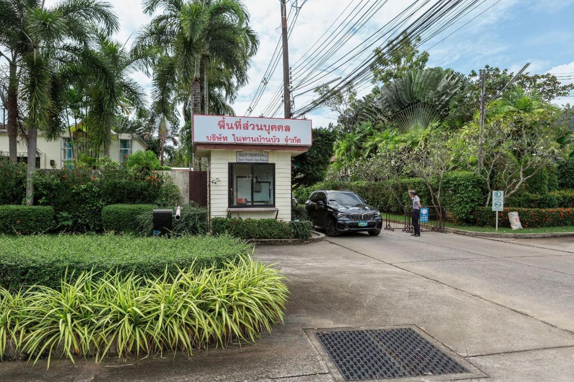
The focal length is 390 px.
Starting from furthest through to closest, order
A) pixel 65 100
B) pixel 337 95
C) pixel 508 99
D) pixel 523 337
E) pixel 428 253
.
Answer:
pixel 337 95, pixel 508 99, pixel 65 100, pixel 428 253, pixel 523 337

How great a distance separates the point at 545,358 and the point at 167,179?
1229 cm

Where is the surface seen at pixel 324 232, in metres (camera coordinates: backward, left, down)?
(-15.59, -1.51, 1.68)

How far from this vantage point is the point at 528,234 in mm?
13992

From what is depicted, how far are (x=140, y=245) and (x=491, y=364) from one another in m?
4.78

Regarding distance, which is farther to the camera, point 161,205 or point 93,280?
point 161,205

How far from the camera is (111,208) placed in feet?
38.2

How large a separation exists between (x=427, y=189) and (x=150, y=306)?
17330 millimetres

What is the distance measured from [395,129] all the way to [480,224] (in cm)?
1304

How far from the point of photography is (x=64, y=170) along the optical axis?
41.2 feet

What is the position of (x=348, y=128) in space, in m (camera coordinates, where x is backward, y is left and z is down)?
(-36.47, -5.76, -5.87)

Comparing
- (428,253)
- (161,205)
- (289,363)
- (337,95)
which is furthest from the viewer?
(337,95)

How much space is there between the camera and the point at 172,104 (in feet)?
74.5

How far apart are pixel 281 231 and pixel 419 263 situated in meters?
4.65

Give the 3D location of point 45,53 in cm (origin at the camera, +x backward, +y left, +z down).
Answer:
(-1256, 783, -446)

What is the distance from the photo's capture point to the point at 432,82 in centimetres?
2773

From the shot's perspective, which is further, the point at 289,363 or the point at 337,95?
the point at 337,95

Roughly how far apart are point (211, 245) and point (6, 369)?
2823mm

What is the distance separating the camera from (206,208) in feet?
43.8

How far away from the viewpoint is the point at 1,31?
503 inches

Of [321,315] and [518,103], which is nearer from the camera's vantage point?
[321,315]

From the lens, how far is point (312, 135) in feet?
63.1

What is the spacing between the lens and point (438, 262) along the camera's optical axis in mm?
8961
